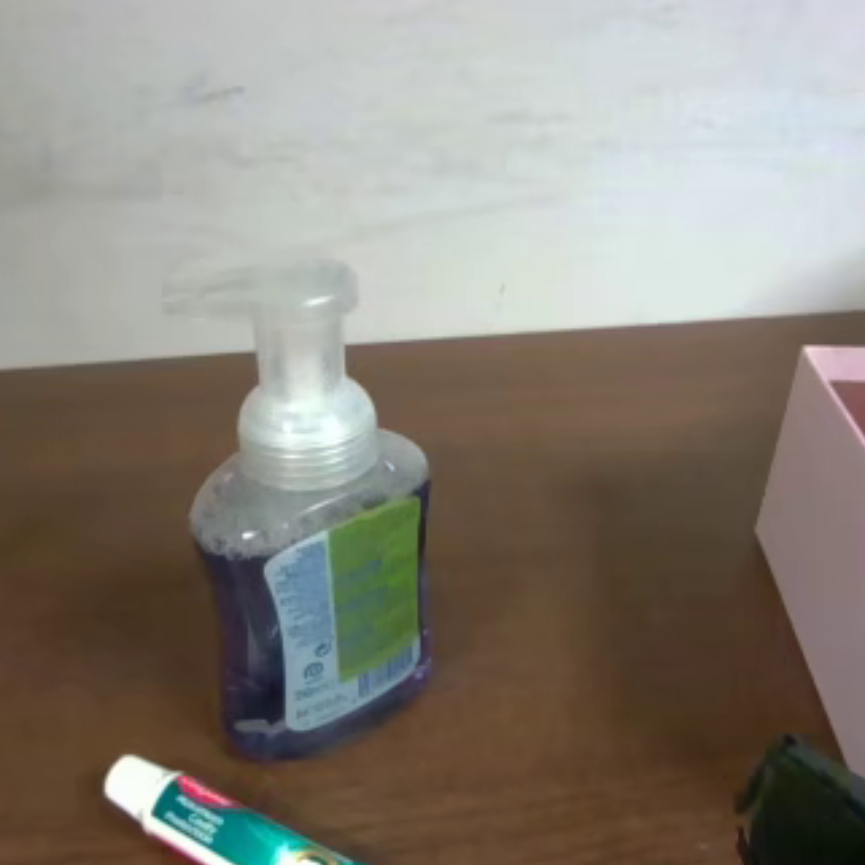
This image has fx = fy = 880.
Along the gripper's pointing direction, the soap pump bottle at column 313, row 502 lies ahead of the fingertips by 15.7 cm.
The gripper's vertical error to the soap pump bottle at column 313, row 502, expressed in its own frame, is 4.4 cm down.
